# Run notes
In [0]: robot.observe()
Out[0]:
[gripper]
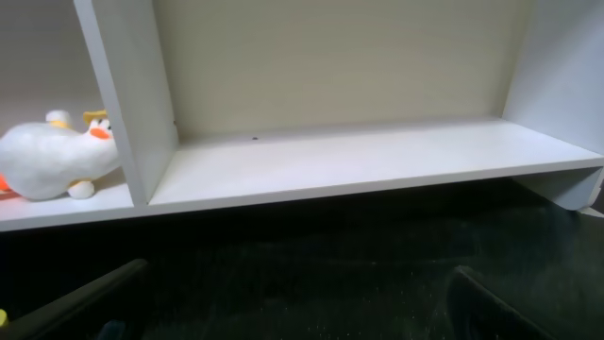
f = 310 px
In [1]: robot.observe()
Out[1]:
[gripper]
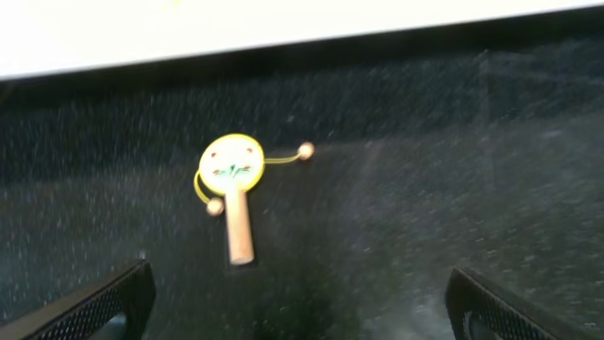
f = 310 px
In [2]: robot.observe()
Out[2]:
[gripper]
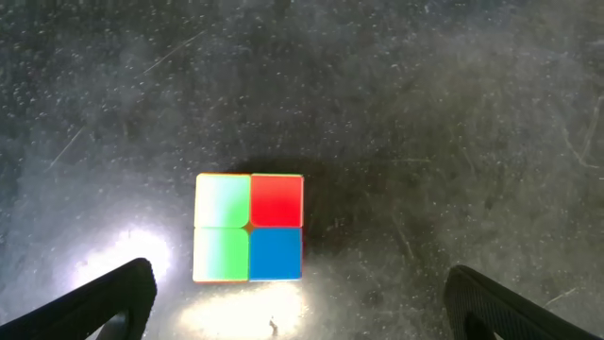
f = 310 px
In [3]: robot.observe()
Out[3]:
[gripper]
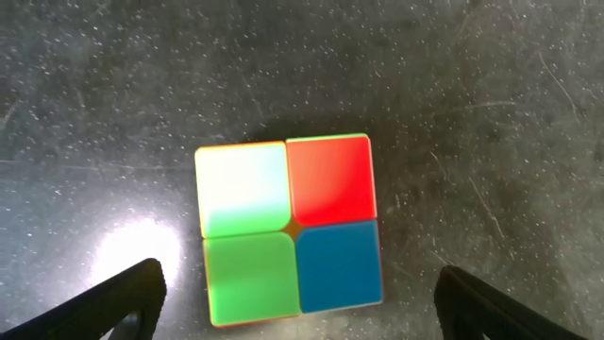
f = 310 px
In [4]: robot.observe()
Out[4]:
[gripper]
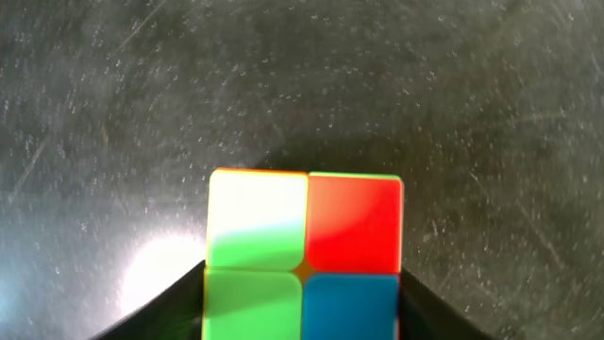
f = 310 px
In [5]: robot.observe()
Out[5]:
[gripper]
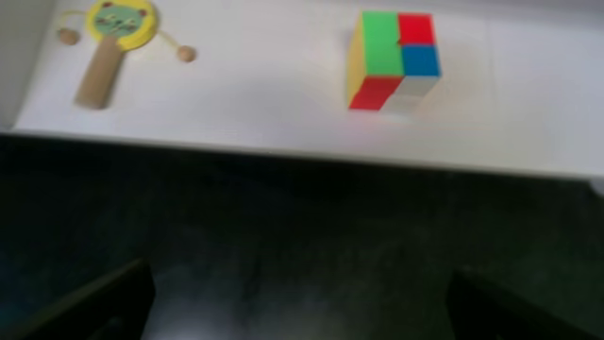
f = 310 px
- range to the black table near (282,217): 30 centimetres
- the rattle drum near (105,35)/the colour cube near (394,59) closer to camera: the colour cube
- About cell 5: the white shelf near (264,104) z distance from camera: 24 centimetres
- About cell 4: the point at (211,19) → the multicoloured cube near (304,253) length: 11 centimetres
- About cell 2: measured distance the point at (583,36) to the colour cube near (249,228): 29 centimetres
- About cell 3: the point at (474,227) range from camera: 15 centimetres
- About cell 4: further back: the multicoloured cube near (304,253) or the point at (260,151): the point at (260,151)
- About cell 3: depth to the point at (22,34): 13 centimetres
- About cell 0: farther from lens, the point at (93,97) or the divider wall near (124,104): the point at (93,97)
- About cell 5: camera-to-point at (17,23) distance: 21 centimetres
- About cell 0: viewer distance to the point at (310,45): 43 centimetres
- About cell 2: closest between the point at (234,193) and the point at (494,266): the point at (234,193)
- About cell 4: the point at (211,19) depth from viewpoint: 13 centimetres
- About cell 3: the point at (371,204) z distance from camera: 9 centimetres
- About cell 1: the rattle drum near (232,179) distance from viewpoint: 24 centimetres
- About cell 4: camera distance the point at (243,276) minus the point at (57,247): -5 centimetres
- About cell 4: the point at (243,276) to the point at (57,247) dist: 10 centimetres
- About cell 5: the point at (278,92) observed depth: 24 centimetres
